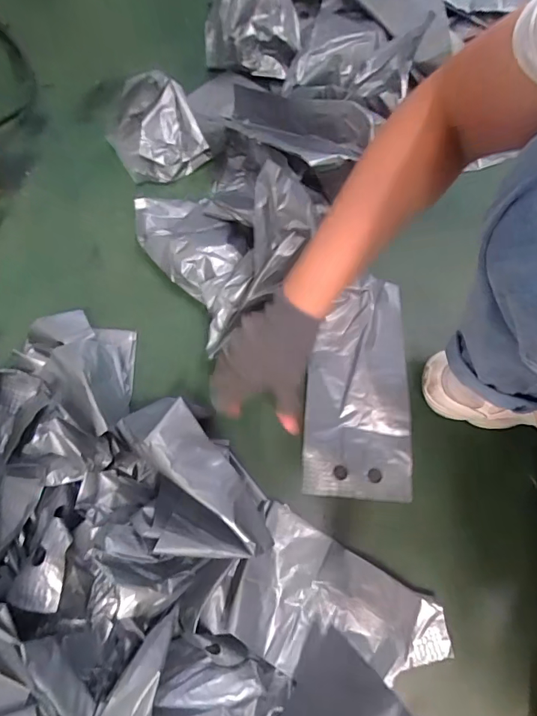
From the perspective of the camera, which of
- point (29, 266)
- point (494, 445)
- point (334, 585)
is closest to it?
point (334, 585)

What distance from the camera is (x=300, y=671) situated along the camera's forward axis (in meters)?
0.45

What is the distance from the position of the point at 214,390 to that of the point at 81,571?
0.800ft

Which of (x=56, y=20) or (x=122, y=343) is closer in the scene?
(x=122, y=343)

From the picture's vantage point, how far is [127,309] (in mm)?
611

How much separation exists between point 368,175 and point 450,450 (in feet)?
1.22

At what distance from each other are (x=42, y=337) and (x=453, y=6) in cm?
79.7

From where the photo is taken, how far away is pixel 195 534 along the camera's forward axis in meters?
0.44

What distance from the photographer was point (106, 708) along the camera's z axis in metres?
0.37

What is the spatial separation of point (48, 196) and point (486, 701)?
2.908 ft

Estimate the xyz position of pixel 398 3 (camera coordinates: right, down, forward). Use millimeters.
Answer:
(209, -571, 696)

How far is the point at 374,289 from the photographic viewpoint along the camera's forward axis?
1.995ft

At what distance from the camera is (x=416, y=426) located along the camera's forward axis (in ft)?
1.88

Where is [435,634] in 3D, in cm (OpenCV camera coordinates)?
(19.3, 32.0, 49.9)

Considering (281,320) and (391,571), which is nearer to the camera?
(281,320)

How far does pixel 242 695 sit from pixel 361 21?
3.088 ft

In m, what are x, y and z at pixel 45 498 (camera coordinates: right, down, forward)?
(-0.241, 0.152, 0.469)

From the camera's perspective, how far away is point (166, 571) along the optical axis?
434mm

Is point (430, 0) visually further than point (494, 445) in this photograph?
Yes

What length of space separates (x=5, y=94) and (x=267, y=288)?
607mm

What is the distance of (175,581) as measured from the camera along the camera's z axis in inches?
16.51

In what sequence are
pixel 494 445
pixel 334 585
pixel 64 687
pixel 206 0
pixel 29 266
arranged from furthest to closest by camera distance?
pixel 206 0 > pixel 29 266 > pixel 494 445 > pixel 334 585 > pixel 64 687

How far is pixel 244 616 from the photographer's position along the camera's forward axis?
45.9cm
